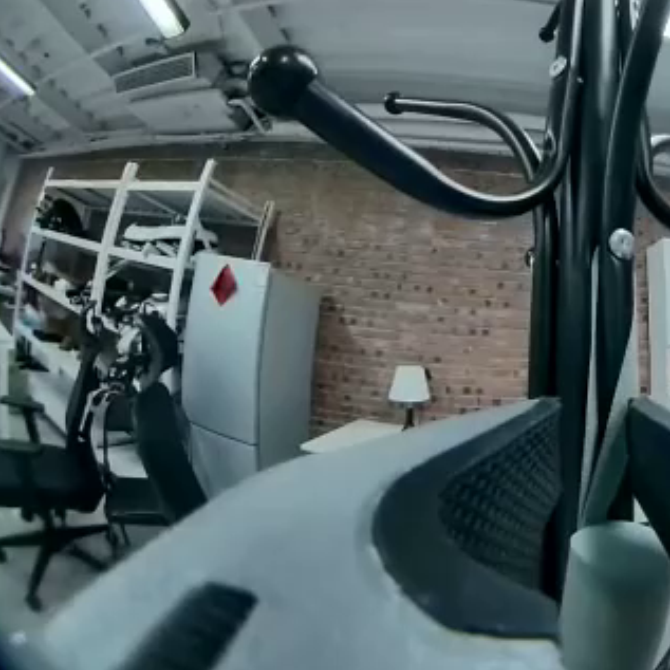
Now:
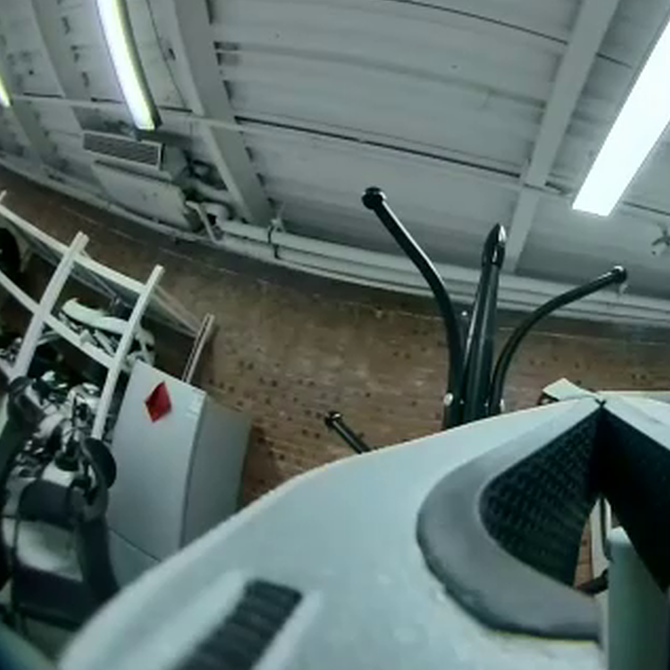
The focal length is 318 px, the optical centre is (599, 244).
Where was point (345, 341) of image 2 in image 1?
[407, 203]
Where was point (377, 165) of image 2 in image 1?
[422, 14]
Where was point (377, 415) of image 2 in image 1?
[445, 269]
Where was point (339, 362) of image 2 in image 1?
[402, 223]
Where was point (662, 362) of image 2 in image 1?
out of view
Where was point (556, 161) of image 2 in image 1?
out of view
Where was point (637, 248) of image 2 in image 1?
out of view
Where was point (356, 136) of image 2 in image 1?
out of view
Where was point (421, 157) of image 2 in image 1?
out of view
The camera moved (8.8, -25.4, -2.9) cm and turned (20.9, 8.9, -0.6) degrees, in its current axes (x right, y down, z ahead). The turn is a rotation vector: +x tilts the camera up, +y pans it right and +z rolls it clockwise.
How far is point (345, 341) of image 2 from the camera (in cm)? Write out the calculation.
Same point in image 1: (407, 203)
Lens distortion: too large to triangulate
Estimated depth ≈ 171.0 cm
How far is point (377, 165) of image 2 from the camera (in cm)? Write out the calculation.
Same point in image 1: (422, 14)
Lens distortion: too large to triangulate
Estimated depth ≈ 163.1 cm
